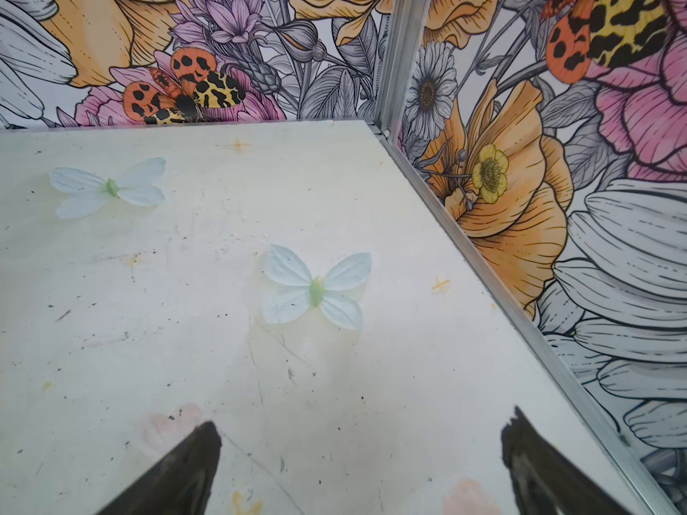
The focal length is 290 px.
What's the range from the camera to the point at (192, 151)?
Answer: roughly 37.3 centimetres
Tell me the distance from the viewpoint to the point at (85, 185).
Answer: roughly 31.7 centimetres
how far is the point at (85, 185) from the point at (427, 140) in real life
Answer: roughly 43.5 centimetres
How much deeper does the point at (427, 140) sit in the image than the point at (686, 45)?
Answer: roughly 27.6 centimetres
Work out how far the point at (245, 432) is from the point at (192, 151).
Answer: roughly 31.8 centimetres
